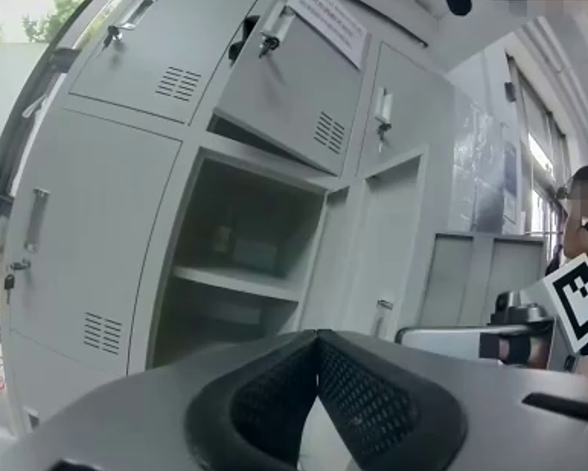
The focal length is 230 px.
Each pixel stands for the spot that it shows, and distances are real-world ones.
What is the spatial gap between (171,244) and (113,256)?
10.0 centimetres

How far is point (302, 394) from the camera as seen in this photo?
0.319 ft

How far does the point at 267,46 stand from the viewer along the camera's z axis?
0.971ft

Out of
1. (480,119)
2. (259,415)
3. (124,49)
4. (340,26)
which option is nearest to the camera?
(259,415)

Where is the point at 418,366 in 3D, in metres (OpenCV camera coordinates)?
(0.045, 0.049, 0.073)

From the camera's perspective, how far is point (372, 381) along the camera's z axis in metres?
0.073

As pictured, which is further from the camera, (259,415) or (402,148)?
(402,148)

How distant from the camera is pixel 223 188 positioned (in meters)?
0.687

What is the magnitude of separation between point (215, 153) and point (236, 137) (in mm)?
47

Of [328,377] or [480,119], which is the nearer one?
[328,377]

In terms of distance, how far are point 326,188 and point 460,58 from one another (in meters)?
1.601

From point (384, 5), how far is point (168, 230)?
167.2 centimetres

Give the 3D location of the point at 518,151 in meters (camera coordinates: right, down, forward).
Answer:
(1.993, -0.711, 1.424)

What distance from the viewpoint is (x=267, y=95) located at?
1.070 feet

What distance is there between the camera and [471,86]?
1250 mm

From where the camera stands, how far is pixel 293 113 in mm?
358

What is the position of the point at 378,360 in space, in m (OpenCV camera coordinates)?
(0.032, 0.049, 0.081)

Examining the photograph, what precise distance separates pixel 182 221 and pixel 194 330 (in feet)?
1.447

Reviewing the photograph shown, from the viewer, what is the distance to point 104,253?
1.066ft

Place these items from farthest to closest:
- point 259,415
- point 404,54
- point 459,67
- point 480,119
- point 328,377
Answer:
point 459,67, point 480,119, point 404,54, point 328,377, point 259,415

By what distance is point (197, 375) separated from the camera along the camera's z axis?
73 mm

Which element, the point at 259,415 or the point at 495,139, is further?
the point at 495,139

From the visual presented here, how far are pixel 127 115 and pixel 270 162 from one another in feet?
0.892
